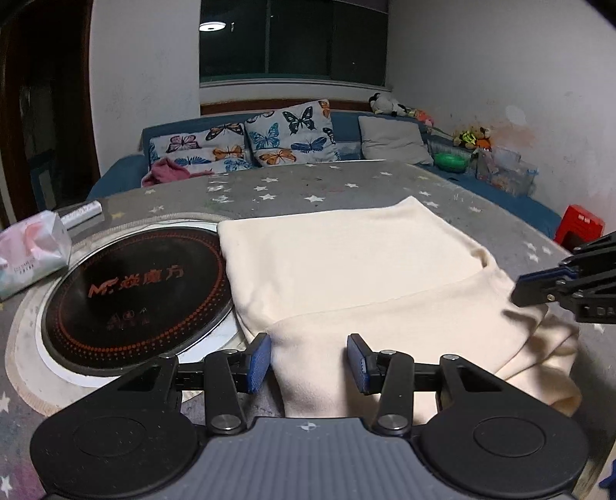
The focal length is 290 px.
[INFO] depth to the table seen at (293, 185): 481 mm
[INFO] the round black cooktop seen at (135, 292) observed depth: 241 mm
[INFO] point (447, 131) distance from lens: 2184 mm
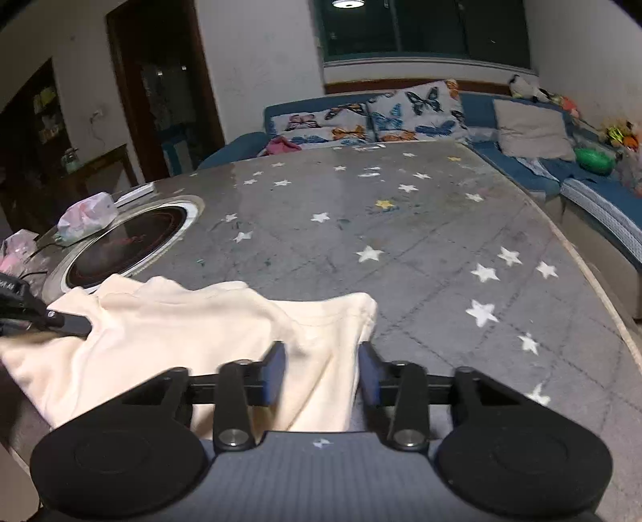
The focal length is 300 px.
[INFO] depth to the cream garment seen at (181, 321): 176 mm
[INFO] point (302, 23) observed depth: 1446 mm
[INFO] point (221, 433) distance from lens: 56 mm
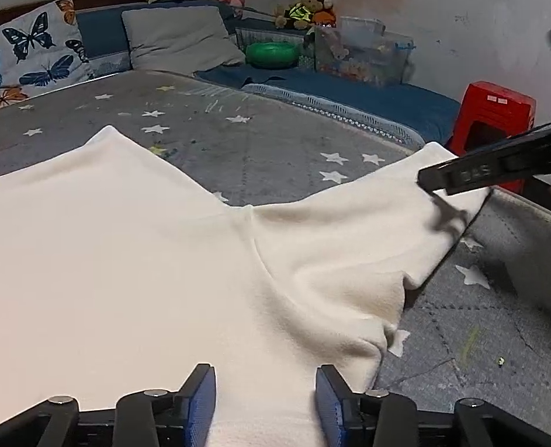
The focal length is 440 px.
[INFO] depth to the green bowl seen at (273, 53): 2056 mm
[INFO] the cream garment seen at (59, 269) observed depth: 217 mm
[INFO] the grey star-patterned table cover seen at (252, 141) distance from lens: 399 mm
